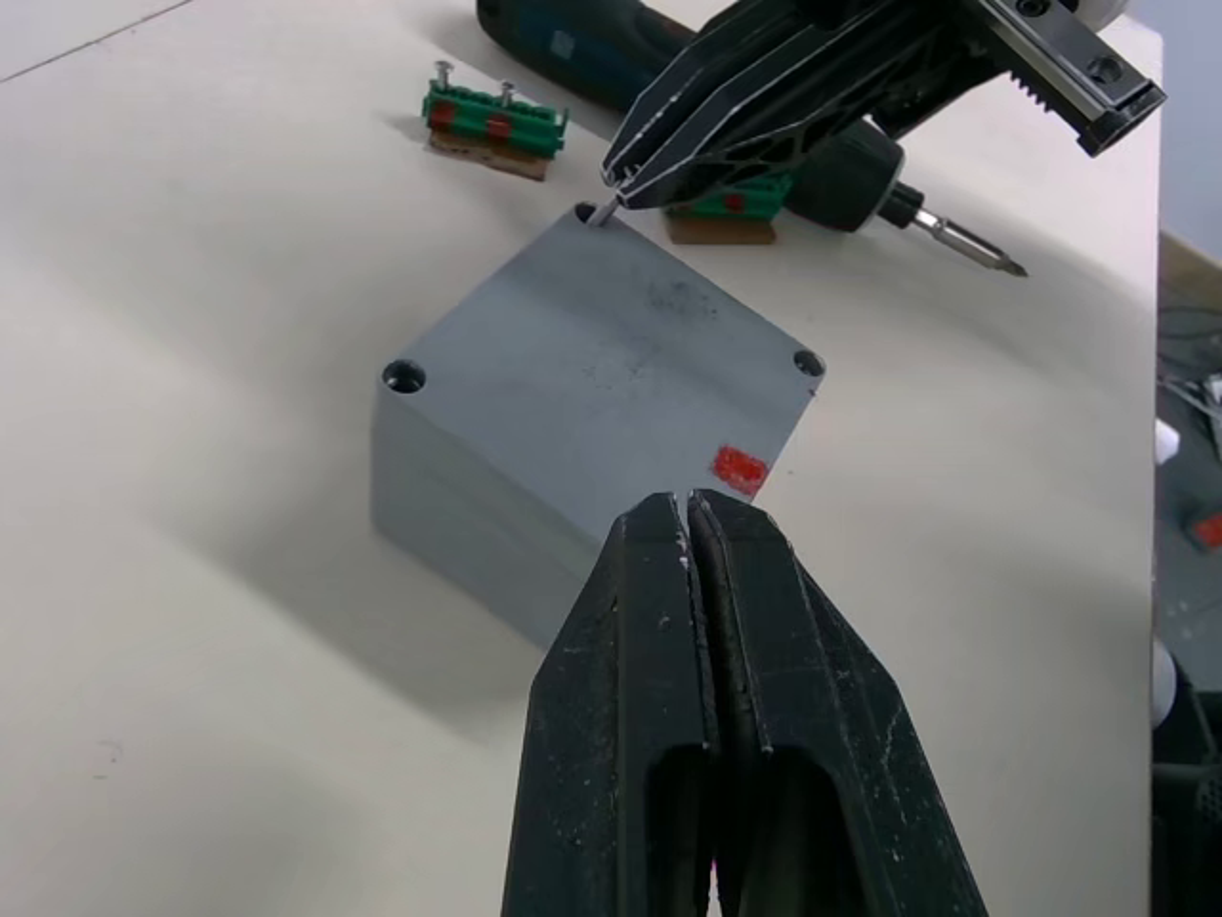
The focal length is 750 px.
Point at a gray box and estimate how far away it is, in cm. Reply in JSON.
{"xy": [596, 381], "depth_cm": 15.4}
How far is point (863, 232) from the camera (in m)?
0.309
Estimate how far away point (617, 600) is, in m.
0.069
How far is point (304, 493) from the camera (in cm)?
17.2
